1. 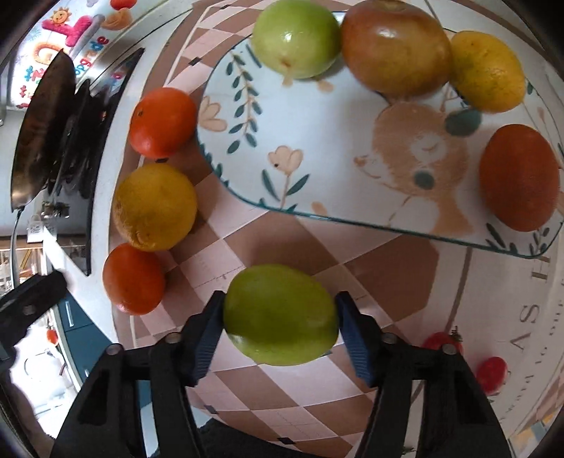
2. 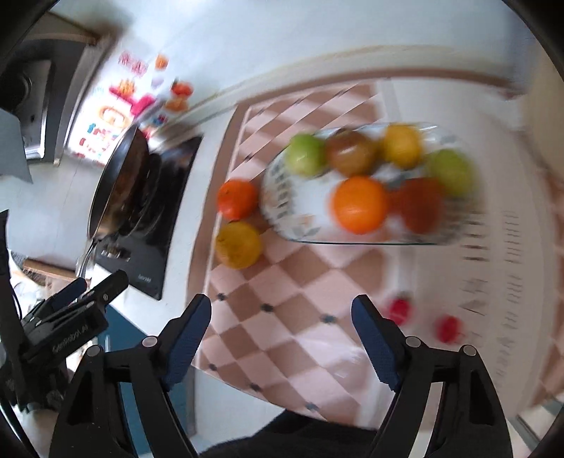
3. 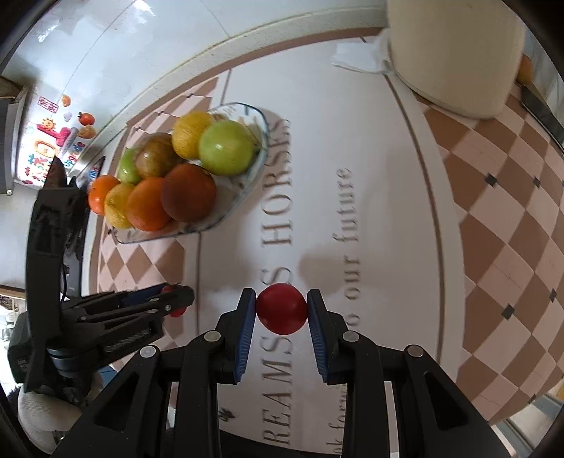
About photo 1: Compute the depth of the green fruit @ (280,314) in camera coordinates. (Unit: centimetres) The camera is 8.9cm from the green fruit @ (280,314).
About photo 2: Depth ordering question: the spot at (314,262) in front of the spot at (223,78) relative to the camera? Yes
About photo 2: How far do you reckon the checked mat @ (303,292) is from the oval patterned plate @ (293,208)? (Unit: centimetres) About 10.9cm, straight-line.
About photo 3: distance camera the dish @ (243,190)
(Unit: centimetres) Somewhere near 18.8cm.
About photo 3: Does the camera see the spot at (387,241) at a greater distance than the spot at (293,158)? No
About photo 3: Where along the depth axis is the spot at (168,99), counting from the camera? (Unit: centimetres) 33.6cm from the camera.
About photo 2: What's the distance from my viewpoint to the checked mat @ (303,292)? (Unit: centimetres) Estimated at 25.8cm.
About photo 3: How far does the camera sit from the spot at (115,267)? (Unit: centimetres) 28.1cm, roughly.
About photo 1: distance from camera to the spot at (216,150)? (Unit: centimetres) 11.9cm.
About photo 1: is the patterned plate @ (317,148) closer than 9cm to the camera No
